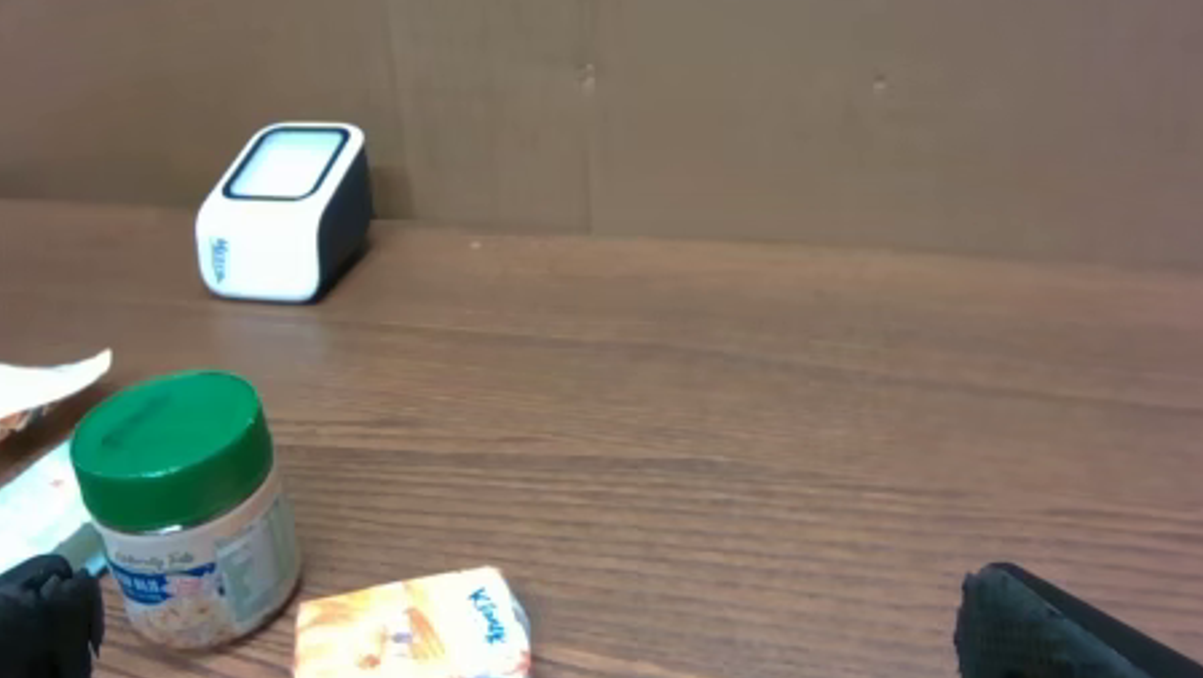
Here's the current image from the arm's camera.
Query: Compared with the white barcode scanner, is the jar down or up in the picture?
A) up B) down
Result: B
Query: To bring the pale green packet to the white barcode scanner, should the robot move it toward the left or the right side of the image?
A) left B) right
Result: B
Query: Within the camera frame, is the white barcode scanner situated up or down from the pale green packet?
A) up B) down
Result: A
